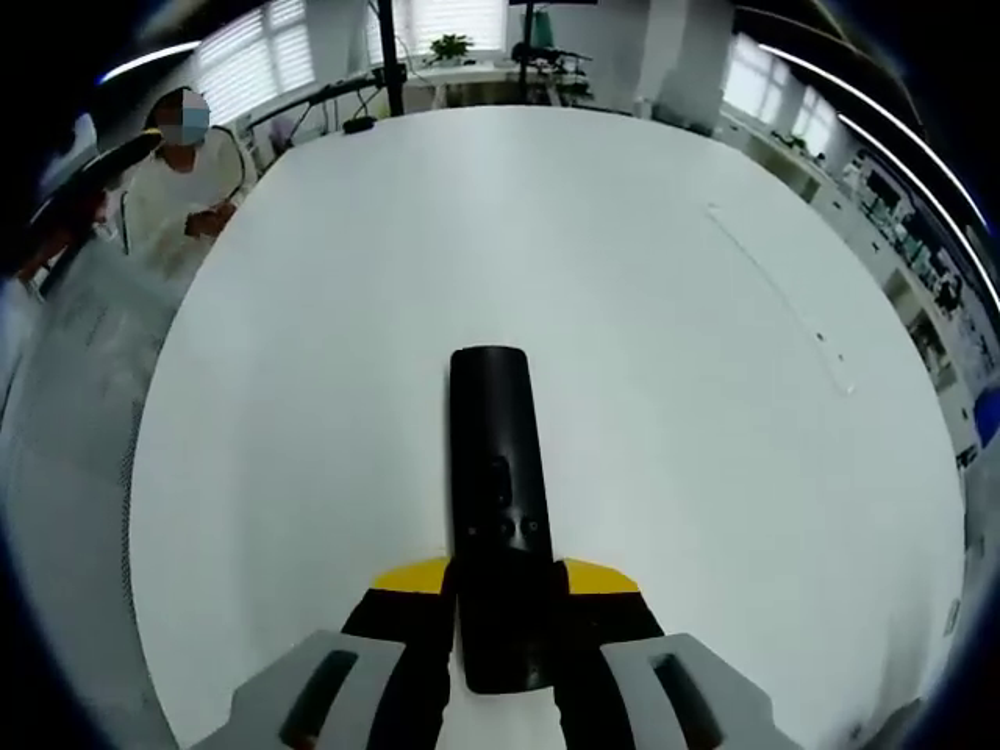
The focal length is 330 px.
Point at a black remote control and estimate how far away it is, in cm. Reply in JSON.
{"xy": [497, 483], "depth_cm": 12.7}
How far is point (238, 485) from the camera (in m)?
0.149
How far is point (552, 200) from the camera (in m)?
0.273
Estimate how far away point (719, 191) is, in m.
0.334
